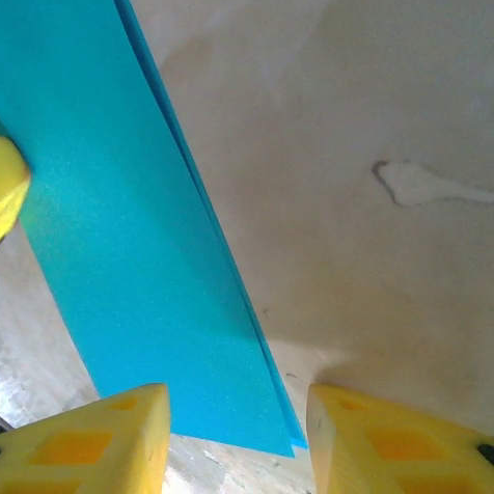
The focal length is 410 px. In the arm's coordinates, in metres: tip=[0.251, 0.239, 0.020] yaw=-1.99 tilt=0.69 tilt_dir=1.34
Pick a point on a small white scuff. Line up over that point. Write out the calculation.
Small white scuff: at (410, 185)
Where the gripper would land: (268, 372)
Offset right in the image ≈ 0.022 m
Offset up in the image ≈ 0.056 m
Image right, in the arm's axes = (cos(yaw), sin(yaw)) = (cos(-1.99), sin(-1.99)) = (-0.407, -0.913)
Image up, in the arm's axes = (-sin(yaw), cos(yaw)) = (0.913, -0.407)
Move = offset right × image right + offset up × image up = 0.022 × (-0.407, -0.913) + 0.056 × (0.913, -0.407) = (0.042, -0.043) m
Target = tip + move = (0.251, 0.239) + (0.042, -0.043) = (0.293, 0.196) m
Length of the move = √(0.042² + (-0.043)²) = 0.060 m
Lined up already (within 0.02 m)? 0.060 ≥ 0.02, so no
